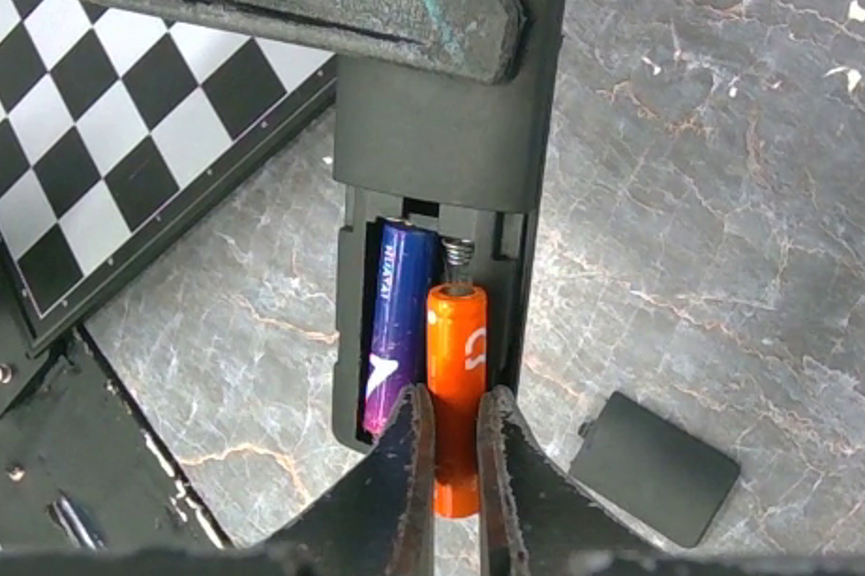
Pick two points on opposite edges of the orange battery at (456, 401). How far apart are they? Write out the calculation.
Actual size ≈ 4.1 cm
Endpoints: (456, 284), (456, 518)
Size in the image = 518 − 284 = 234 px
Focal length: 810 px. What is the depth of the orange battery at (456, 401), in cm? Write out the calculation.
Depth = focal length × actual size ÷ size in the image = 810 × 4.1 ÷ 234 = 14.2 cm
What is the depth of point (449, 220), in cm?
14.4
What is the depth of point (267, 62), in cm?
36.6
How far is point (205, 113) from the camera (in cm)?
37.7
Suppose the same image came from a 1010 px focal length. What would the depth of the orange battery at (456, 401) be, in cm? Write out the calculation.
Depth = focal length × actual size ÷ size in the image = 1010 × 4.1 ÷ 234 = 17.7 cm
